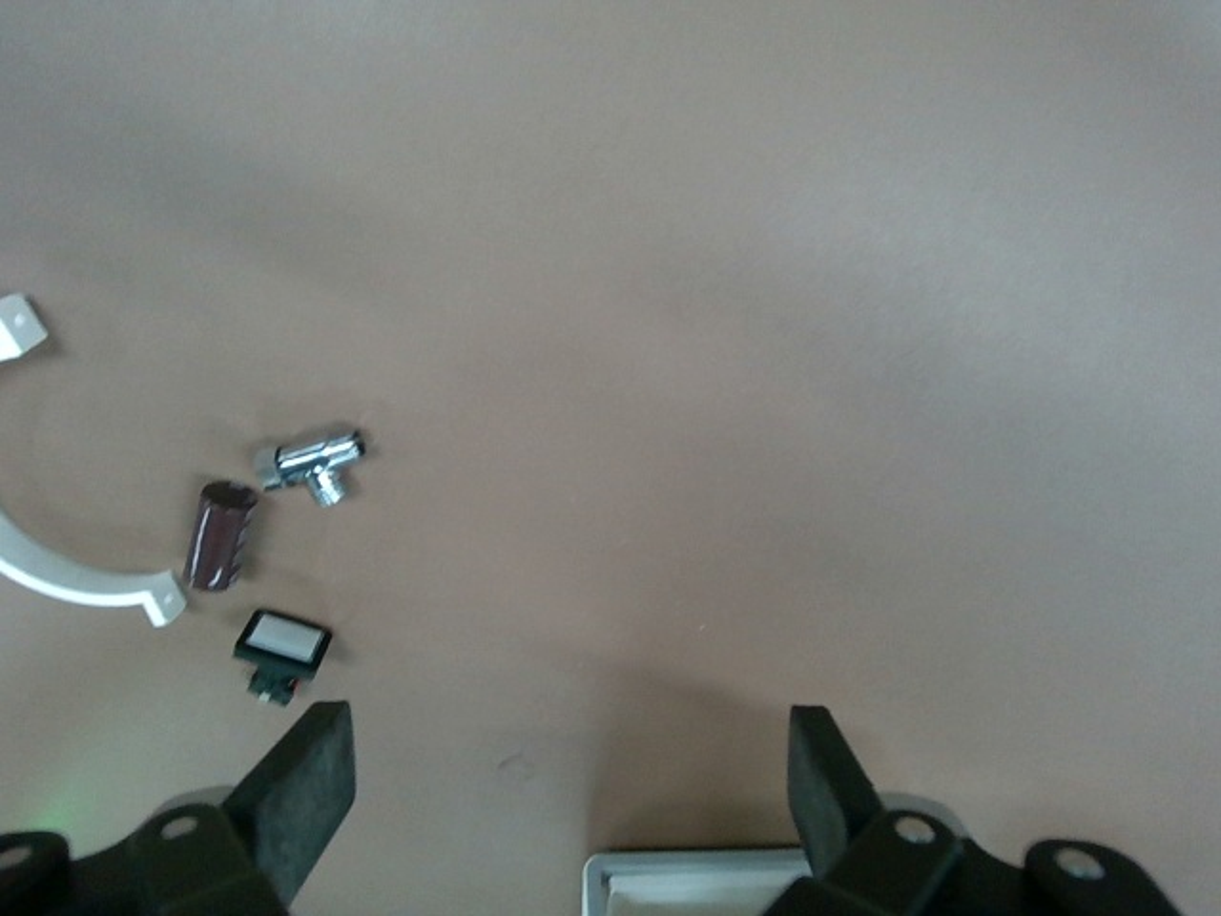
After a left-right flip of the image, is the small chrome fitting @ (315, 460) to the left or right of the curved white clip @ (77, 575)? left
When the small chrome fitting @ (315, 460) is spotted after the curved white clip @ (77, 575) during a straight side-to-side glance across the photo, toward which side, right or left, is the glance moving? right
